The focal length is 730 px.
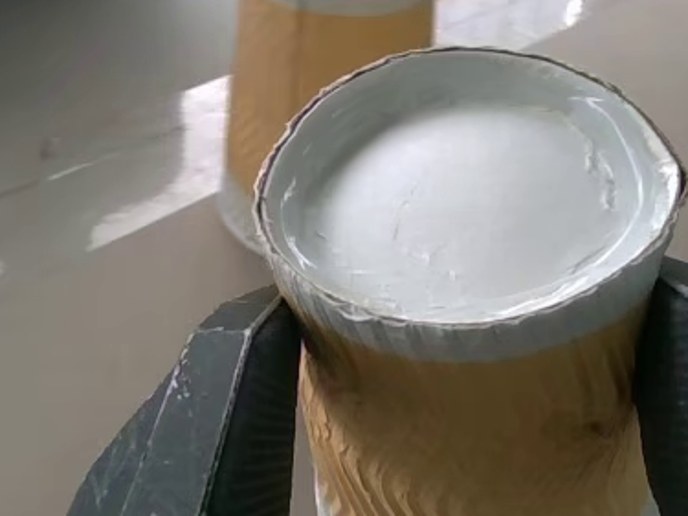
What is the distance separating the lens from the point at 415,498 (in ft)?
0.325

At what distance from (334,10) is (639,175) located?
0.117 m

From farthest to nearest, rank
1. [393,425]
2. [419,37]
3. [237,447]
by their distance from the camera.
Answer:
[419,37], [393,425], [237,447]

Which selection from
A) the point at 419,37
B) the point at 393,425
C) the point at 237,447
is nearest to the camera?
the point at 237,447

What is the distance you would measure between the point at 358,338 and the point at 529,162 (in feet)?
0.117

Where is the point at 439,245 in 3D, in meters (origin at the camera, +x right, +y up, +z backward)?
(0.012, 0.002, -0.091)

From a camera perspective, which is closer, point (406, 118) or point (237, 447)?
point (237, 447)

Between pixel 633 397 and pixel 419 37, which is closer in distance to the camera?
pixel 633 397

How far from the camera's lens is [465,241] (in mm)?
91

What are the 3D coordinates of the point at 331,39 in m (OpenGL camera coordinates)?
(-0.003, 0.057, -0.191)

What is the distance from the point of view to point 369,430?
9.6 centimetres

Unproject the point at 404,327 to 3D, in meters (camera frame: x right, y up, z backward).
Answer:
(0.007, -0.008, -0.081)

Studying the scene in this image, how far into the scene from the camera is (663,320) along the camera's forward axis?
0.285 feet

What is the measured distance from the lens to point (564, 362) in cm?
8.2

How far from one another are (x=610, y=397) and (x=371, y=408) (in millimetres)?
31

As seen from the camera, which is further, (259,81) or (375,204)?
(259,81)

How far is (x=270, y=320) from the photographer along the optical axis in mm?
94

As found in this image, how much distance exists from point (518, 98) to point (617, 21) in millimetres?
314

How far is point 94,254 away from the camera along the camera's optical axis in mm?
230

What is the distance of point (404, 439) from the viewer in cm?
9.3

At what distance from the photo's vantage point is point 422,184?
10.0 cm

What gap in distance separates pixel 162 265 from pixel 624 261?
0.172m
